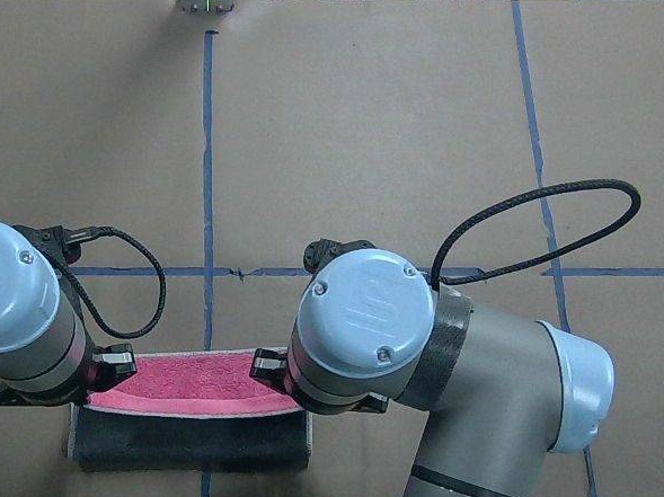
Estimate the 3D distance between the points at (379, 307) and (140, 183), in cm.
54.5
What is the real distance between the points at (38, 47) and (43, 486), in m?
0.573
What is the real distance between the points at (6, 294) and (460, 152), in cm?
69.3
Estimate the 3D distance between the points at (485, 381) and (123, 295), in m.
0.503
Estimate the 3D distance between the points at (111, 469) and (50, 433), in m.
0.076
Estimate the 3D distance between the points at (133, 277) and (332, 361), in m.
0.454
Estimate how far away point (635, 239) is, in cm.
91.5
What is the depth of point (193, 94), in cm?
98.2
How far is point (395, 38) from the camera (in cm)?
102.3
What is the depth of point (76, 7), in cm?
103.1
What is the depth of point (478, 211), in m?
0.932
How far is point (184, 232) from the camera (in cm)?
91.5
